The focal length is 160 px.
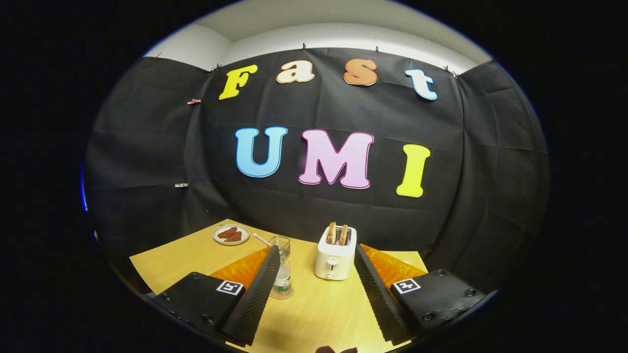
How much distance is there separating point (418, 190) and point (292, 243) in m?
0.693

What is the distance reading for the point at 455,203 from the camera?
63.5 cm

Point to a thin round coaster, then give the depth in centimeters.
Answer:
[289,295], 35.2 centimeters

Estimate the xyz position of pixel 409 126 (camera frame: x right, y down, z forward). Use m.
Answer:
(0.455, -0.323, 0.667)

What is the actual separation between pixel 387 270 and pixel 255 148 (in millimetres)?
897

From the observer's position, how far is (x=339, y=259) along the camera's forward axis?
444 mm

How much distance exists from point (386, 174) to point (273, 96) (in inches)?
31.23

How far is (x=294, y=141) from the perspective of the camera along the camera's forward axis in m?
0.781

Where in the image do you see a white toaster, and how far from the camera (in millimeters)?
(336, 255), 445 millimeters

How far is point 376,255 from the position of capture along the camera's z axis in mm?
116

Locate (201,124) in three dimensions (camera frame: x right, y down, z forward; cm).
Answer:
(-90.9, -52.3, 92.3)

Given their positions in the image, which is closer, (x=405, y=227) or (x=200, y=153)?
(x=405, y=227)

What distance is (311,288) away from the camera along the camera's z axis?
402mm

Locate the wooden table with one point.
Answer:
[319, 309]

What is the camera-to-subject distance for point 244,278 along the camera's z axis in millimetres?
80

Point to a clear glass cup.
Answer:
(282,243)

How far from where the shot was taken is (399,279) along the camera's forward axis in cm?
7.6

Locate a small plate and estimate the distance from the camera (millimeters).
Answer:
(230,235), 699 millimeters

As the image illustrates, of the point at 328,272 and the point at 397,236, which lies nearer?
the point at 328,272

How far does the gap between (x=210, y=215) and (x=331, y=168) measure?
1010 mm

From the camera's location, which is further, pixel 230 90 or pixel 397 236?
pixel 230 90

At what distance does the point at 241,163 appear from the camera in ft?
2.836
